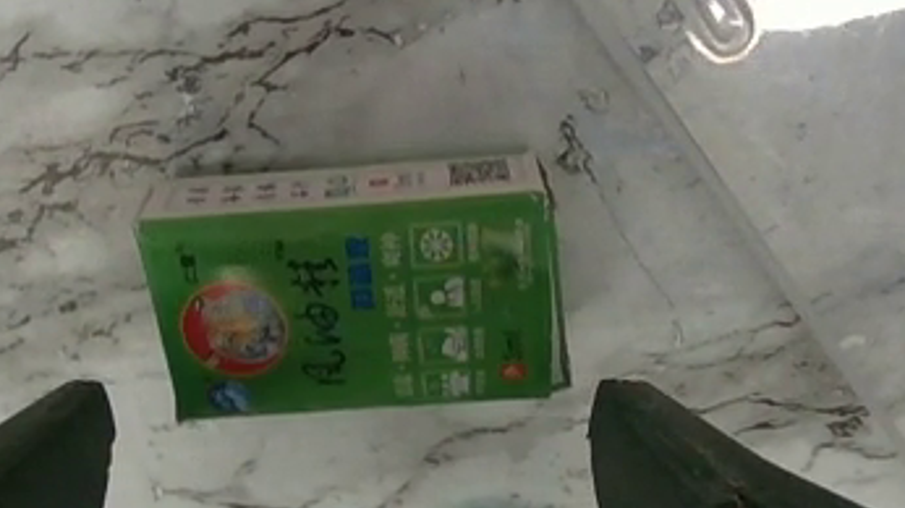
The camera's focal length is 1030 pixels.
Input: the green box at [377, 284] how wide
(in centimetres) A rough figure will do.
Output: about 3 centimetres
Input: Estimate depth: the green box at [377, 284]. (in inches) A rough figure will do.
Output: about 6 inches
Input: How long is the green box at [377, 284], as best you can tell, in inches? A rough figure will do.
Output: about 2 inches
